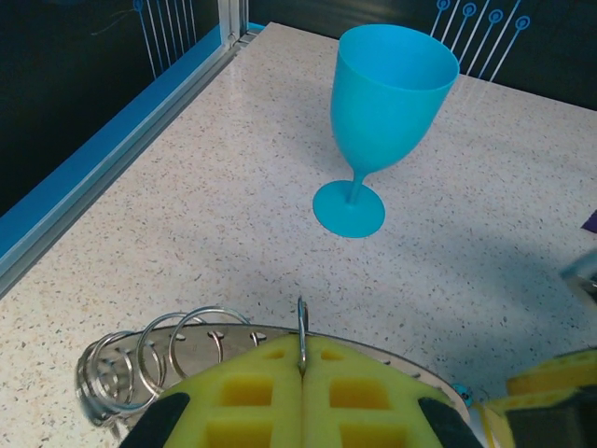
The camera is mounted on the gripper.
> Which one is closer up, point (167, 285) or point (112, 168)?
Going with point (167, 285).
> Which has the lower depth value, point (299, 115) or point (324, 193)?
Point (324, 193) is the nearer one.
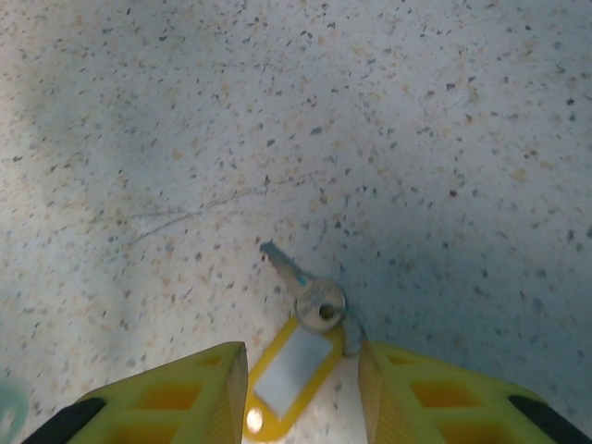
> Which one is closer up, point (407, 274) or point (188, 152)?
Going with point (407, 274).
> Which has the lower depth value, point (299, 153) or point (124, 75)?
Point (299, 153) is the nearer one.
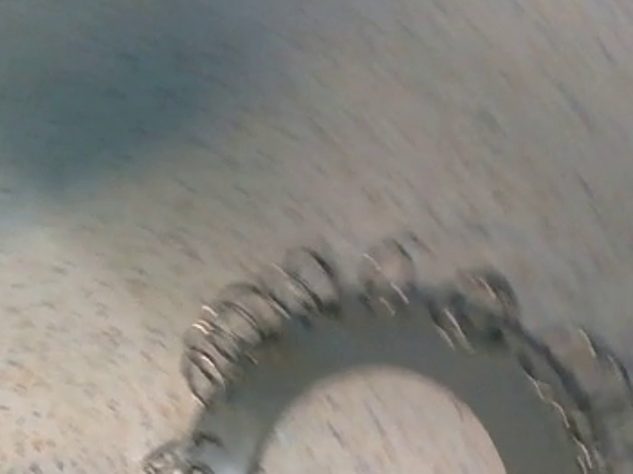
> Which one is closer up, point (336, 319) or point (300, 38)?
Going with point (336, 319).
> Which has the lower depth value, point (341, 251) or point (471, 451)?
Point (471, 451) is the nearer one.
